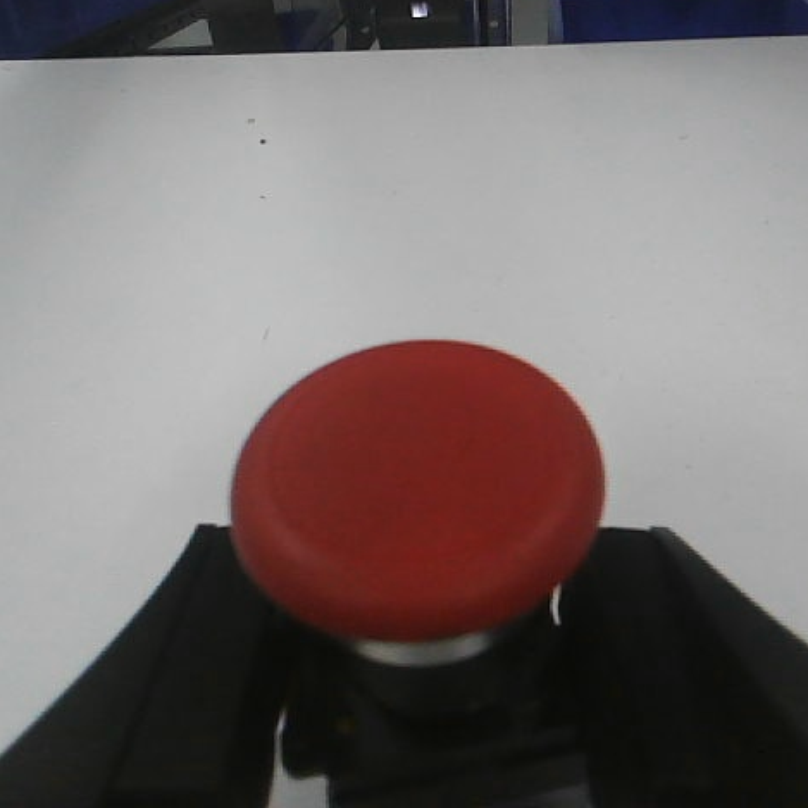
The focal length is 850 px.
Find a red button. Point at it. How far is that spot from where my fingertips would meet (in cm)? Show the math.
Where the fingertips would meet: at (433, 581), depth ≈ 12.0 cm
Red button: at (416, 498), depth ≈ 8.5 cm
Forward = object depth − fingertip depth = 8.5 − 12.0 = -3.5 cm
Right of the fingertips ≈ -0.2 cm
Down from the fingertips ≈ -1.7 cm
Total distance = √(forward² + right² + down²) = √((-3.5)² + (-0.2)² + (-1.7)²) = 3.9 cm
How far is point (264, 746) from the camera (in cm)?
8.6
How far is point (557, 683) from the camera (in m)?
0.096
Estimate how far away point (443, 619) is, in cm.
7.7
